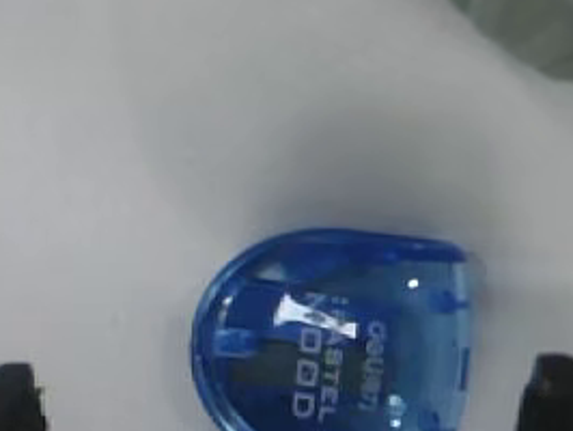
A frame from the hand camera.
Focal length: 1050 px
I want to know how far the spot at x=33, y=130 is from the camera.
It's about 6.9 in away.
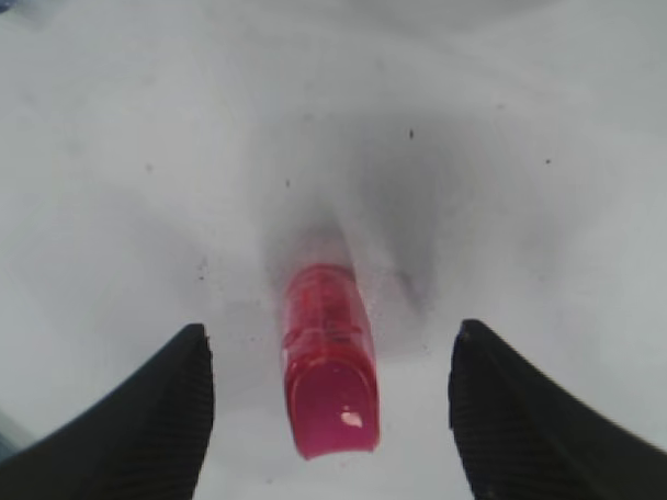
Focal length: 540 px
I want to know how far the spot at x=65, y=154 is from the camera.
It's about 4.8 in away.
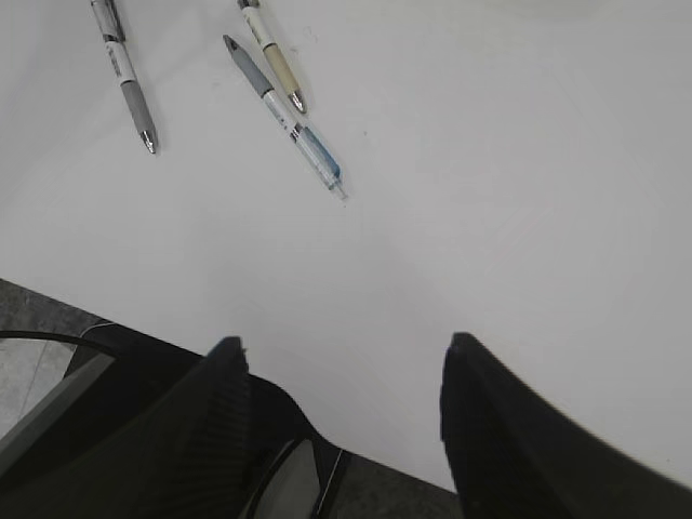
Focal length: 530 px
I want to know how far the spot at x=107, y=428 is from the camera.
It's about 27.9 in away.
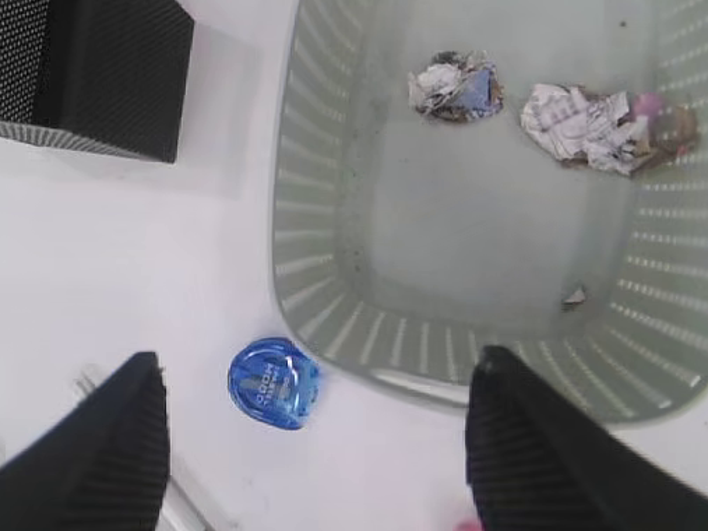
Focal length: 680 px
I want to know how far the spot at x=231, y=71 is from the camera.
It's about 12.6 in away.
